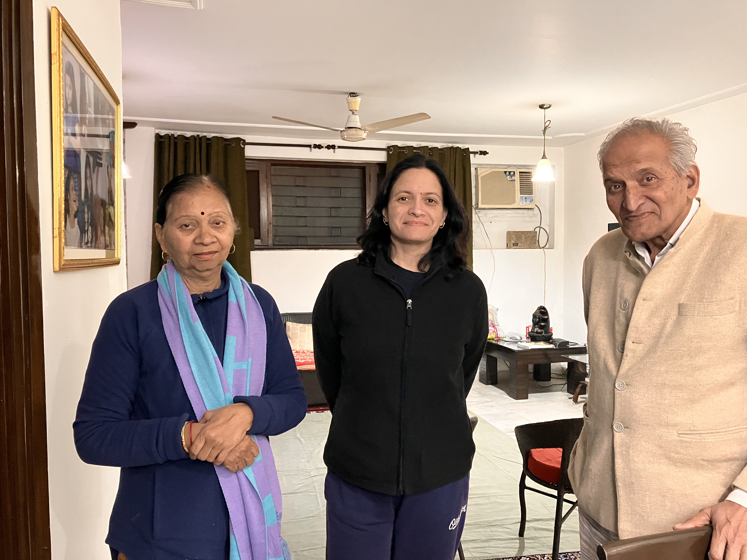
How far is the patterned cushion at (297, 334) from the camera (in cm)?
572.3
